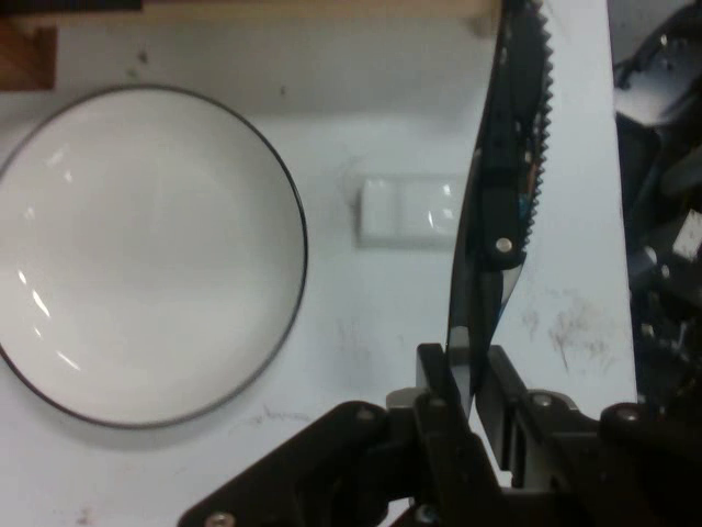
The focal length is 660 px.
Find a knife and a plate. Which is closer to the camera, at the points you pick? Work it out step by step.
Knife: pixel (504, 187), depth ≈ 14.7 cm
Plate: pixel (137, 253), depth ≈ 36.7 cm
Comparison: 14.7 < 36.7
Answer: knife
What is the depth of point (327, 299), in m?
0.362
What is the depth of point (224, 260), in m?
0.363
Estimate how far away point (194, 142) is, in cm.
36.4
